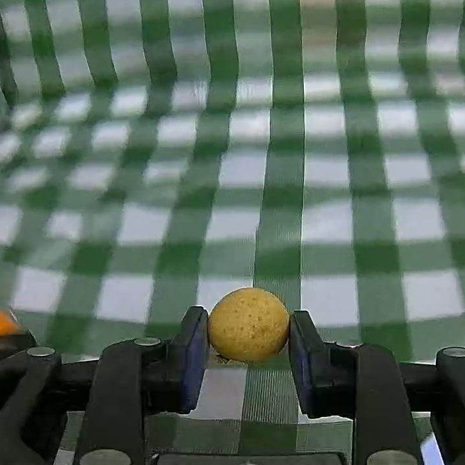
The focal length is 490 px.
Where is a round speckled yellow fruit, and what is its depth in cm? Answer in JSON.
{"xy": [248, 321], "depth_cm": 13.0}
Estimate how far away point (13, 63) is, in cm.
46.4
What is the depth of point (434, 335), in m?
0.25
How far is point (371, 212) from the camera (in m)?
0.32
